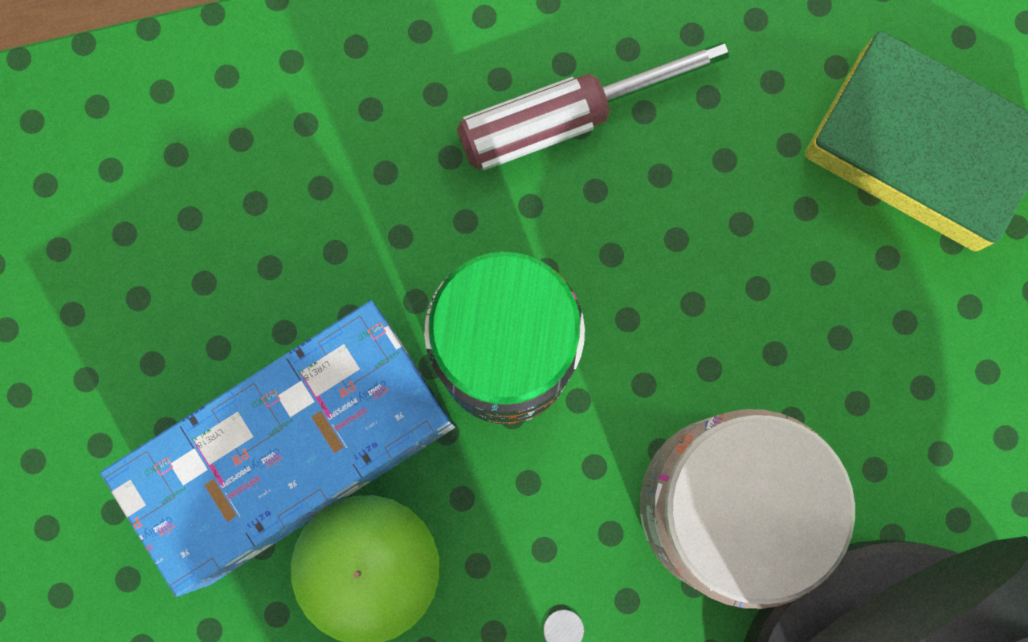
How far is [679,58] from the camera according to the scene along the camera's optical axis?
2.269 feet

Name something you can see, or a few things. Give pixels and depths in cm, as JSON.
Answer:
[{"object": "sponge", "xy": [927, 142], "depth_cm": 67.1}]

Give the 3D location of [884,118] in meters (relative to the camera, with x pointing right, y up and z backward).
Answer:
(0.169, 0.092, -0.672)

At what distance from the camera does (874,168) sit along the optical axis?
66.9 cm

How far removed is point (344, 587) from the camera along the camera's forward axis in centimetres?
62.2

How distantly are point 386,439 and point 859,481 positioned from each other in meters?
0.23

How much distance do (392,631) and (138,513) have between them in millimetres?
119

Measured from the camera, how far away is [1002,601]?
0.49m

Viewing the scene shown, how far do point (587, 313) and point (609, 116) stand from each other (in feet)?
0.31

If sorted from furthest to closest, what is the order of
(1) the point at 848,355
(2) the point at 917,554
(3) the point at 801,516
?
(1) the point at 848,355
(2) the point at 917,554
(3) the point at 801,516

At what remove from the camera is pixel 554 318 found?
0.54m

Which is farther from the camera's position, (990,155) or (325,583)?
(990,155)

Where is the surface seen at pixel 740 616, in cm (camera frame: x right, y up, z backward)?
(10.4, -13.6, -68.0)

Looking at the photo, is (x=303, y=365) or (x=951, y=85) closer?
(x=303, y=365)

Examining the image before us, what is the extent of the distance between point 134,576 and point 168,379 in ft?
0.30

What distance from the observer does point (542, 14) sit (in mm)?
710

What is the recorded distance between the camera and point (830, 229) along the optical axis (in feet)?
2.29

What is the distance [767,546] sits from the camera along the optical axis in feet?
1.92
